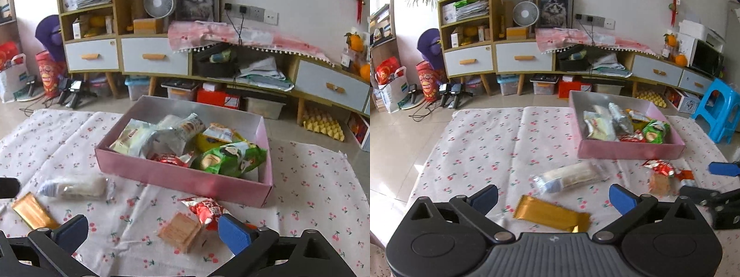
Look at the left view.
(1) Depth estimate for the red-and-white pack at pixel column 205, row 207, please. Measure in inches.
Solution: Roughly 10.1 in from the viewpoint.
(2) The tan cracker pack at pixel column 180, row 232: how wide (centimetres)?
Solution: 3.6 cm
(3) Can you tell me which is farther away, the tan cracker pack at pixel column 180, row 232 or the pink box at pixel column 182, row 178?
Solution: The pink box, it's more distant.
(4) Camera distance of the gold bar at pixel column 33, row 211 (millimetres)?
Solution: The camera is 273 mm from the gold bar at pixel column 33, row 211.
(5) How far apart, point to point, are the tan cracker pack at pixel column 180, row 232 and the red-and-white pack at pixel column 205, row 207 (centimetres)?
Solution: approx 4.4 cm
